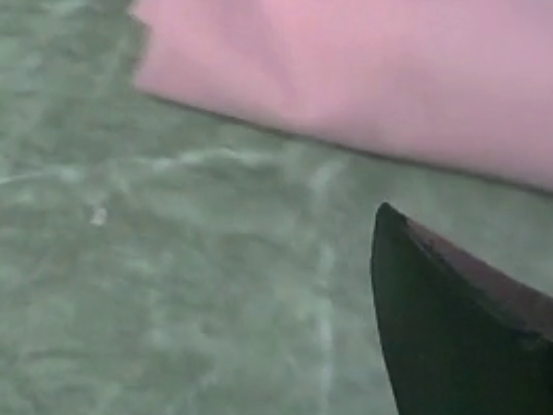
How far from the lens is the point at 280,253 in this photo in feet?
1.08

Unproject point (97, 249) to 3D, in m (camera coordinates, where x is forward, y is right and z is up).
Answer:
(0.317, -0.070, -0.016)

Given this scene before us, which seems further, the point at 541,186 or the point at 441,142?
the point at 541,186

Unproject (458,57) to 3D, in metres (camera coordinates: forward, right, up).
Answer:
(0.304, 0.065, 0.055)

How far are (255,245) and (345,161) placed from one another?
49 mm

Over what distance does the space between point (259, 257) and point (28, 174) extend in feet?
0.32

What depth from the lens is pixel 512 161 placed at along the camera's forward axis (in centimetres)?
32.1

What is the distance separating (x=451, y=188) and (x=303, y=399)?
10.2 cm

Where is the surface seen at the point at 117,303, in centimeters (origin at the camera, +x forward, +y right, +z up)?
(31.9, -6.2, -3.7)

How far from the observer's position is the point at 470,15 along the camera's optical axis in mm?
305

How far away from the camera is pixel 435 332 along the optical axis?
0.12m

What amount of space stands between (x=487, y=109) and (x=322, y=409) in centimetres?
13.1

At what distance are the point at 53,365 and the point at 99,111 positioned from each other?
100 mm

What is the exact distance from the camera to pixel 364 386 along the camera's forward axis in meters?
0.34

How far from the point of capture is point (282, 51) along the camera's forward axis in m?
0.30

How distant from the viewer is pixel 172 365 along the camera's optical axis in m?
0.32

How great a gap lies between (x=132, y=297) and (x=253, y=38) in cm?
11.0

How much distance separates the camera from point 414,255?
12.7cm

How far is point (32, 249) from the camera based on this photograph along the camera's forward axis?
313 mm
